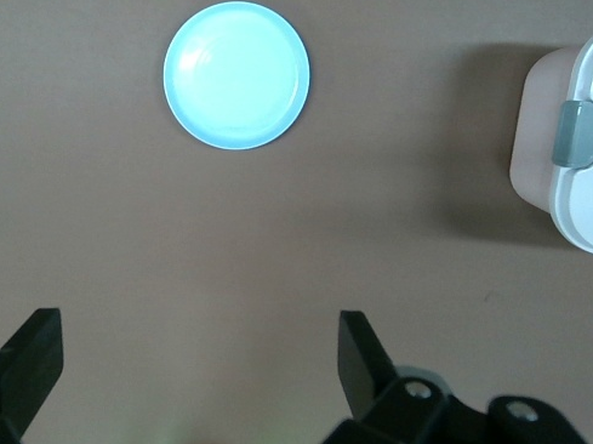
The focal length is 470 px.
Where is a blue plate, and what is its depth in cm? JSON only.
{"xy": [238, 77], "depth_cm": 60.7}
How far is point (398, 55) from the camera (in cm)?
60.0
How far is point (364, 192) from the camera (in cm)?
62.8
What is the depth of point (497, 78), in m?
0.597
